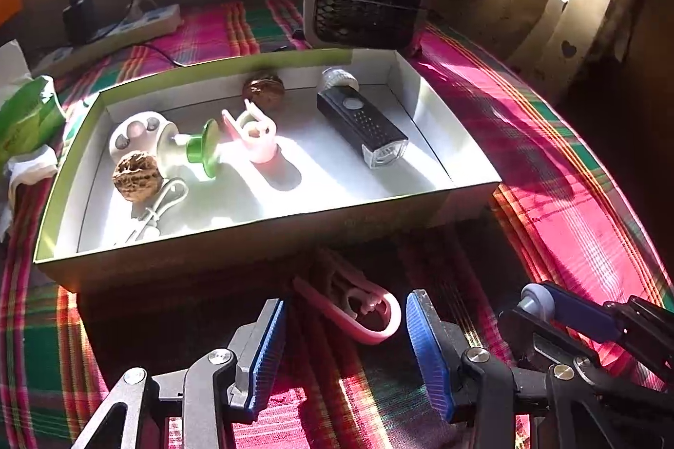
Please work out how wide the pink clip near (337, 284) is. [inches] Leave out the unit. 1
